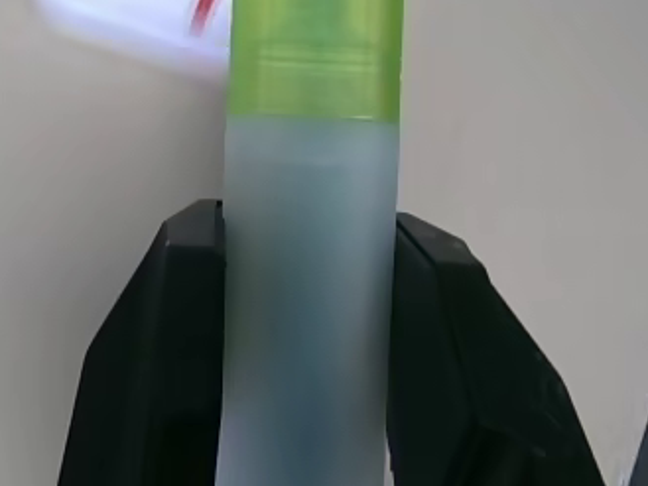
Let me know the depth of point (231, 250).
A: 20 centimeters B: 71 centimeters C: 11 centimeters D: 38 centimeters
C
does point (438, 244) sit closer to the lens than point (473, 83) does
A: No B: Yes
B
What's the depth to point (260, 258)?
A: 7 centimeters B: 16 centimeters C: 11 centimeters D: 25 centimeters
C
How far is it from point (260, 258) over to the highlighter near (316, 225)?
A: 2 centimeters B: 1 centimeter
B
Where along the depth axis is the highlighter near (316, 225), counting from the camera?
A: 5 centimeters B: 7 centimeters C: 16 centimeters D: 11 centimeters
D
What depth does the camera see point (14, 455) at?
A: 17 centimeters B: 33 centimeters
A
Which one is farther, camera-wise: point (93, 465) or point (369, 317)?
A: point (93, 465) B: point (369, 317)
B
